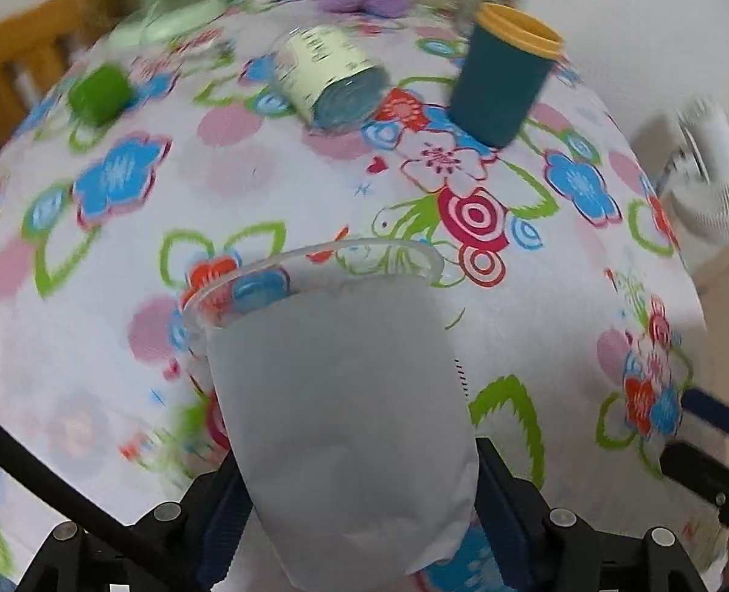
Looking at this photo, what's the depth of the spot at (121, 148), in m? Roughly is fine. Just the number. 0.24
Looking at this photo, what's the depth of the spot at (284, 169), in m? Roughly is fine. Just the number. 0.24
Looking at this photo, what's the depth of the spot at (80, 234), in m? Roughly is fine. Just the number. 0.20
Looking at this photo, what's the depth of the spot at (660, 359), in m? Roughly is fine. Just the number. 0.21
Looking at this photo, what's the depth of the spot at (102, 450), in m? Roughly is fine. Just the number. 0.14
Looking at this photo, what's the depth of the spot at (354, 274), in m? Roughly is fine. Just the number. 0.20
